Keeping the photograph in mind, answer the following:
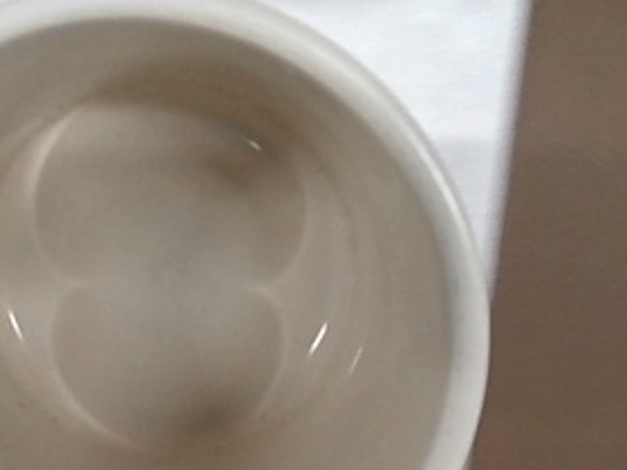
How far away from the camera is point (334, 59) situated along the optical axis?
192 millimetres

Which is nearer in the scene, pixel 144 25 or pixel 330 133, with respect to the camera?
pixel 144 25

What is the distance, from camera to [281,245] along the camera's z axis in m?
0.19

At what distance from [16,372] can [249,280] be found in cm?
5.5

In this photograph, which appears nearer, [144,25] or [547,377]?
[144,25]

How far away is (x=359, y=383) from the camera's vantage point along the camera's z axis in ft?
0.57

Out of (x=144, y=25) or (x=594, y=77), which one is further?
(x=594, y=77)

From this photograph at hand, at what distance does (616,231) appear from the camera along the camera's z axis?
30.2 cm

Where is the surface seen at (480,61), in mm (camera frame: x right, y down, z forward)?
(53, -55, 292)

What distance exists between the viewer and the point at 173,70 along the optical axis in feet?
0.60

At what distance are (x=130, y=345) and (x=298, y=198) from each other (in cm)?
5.0

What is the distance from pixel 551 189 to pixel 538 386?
0.07 m

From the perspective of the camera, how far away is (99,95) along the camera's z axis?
181 millimetres

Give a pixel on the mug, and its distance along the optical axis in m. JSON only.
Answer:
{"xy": [130, 321], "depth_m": 0.191}

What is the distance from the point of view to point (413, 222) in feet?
0.54

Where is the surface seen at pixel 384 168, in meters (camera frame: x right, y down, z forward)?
(0.014, -0.013, 0.181)

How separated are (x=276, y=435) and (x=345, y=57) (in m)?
0.08

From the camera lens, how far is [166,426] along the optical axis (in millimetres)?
189
